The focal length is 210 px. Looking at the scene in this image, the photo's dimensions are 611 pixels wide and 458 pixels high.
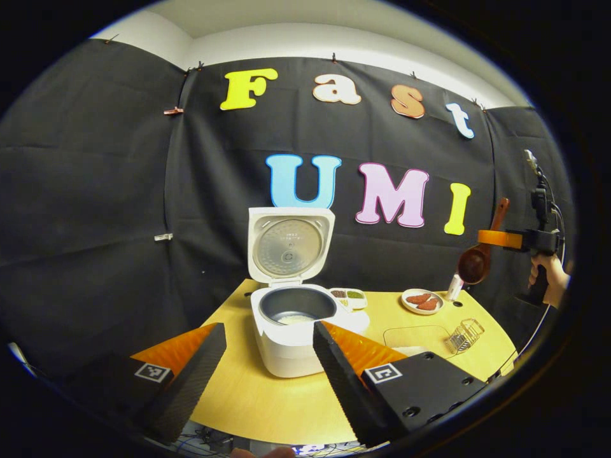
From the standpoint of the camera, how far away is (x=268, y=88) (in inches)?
29.68

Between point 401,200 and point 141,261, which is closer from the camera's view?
point 141,261

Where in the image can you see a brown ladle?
(473,267)

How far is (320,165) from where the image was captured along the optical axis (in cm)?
84.0

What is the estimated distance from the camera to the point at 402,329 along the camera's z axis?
0.538 m

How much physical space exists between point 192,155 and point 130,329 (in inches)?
37.77

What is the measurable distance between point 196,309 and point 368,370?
111.6 cm

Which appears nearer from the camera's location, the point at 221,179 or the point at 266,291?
the point at 266,291

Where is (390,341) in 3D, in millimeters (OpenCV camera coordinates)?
(272, 368, 482)

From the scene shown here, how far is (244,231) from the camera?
891 millimetres

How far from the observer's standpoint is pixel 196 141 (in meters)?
0.783

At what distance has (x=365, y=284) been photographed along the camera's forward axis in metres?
0.925

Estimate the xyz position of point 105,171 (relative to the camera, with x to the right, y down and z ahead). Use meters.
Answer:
(-0.694, -0.251, 0.432)

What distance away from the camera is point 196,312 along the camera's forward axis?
902mm

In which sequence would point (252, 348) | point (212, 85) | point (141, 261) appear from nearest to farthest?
point (252, 348) → point (141, 261) → point (212, 85)

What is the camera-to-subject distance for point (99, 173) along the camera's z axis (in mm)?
405

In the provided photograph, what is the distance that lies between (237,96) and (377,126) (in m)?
0.688

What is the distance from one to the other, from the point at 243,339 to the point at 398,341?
45.7cm
